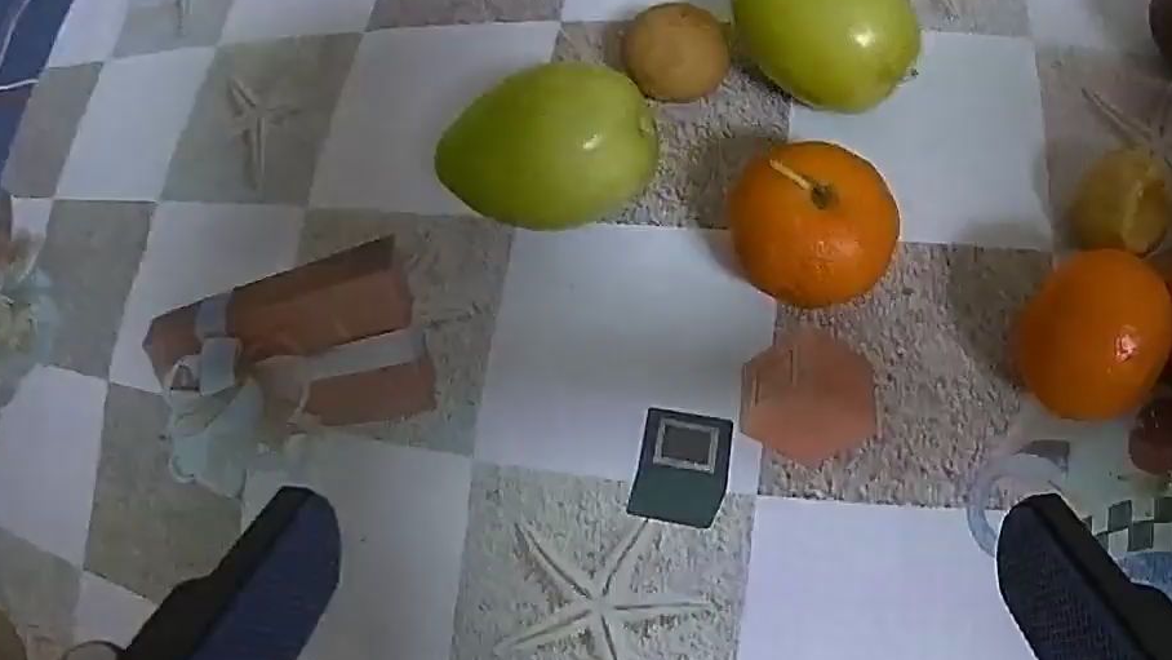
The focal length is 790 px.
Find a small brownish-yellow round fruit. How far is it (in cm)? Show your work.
Position in the image: (673, 49)
Edges: (622, 52), (728, 52)
Span in the image = 728 - 622 = 106 px
Physical span ≈ 2.6 cm
Distance = focal length · physical span / span in the image = 790 · 2.6 / 106 = 19.4 cm
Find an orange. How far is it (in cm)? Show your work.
Position in the image: (809, 212)
Edges: (731, 240), (895, 205)
Span in the image = √((895 - 731)² + (240 - 205)²) = 168 px
Physical span ≈ 3.6 cm
Distance = focal length · physical span / span in the image = 790 · 3.6 / 168 = 16.9 cm
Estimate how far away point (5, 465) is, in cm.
20.6
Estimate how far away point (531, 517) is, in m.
0.175
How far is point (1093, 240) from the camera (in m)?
0.165
